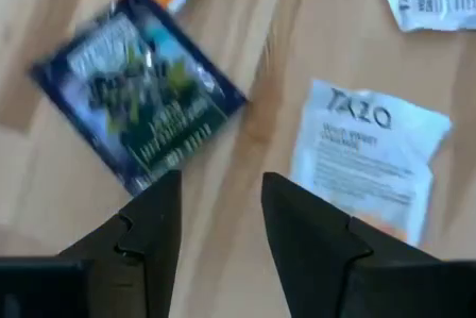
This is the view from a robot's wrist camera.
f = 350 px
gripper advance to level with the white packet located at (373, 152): 4.5 cm
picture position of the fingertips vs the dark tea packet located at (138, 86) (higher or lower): lower
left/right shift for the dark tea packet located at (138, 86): left by 3.6 cm
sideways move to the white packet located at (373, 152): right by 6.9 cm
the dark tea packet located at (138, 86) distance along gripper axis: 5.3 cm
